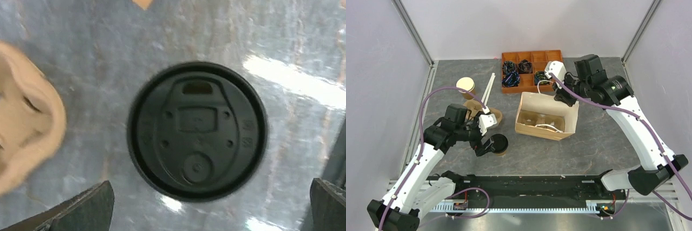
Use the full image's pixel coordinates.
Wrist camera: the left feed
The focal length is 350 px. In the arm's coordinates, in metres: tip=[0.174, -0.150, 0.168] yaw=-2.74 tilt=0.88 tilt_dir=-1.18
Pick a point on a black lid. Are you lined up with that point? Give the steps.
Black lid: pixel (196, 132)
Where the gripper would land if lowered straight down: (211, 177)
Offset right in the picture ≈ -0.008 m
Offset up in the picture ≈ 0.026 m
Picture right, in the arm's axes = (cos(yaw), sin(yaw)) = (cos(-2.74), sin(-2.74)) = (-0.920, -0.391)
Picture up, in the arm's axes = (-sin(yaw), cos(yaw)) = (0.391, -0.920)
Move = offset right × picture right + offset up × picture up = -0.008 × (-0.920, -0.391) + 0.026 × (0.391, -0.920) = (0.018, -0.021) m
New position = tip + move = (0.174, -0.150) + (0.018, -0.021) = (0.192, -0.171) m
Length of the move = √(0.018² + (-0.021)²) = 0.028 m
Lined up (within 0.02 m)? 0.028 ≥ 0.02, so no
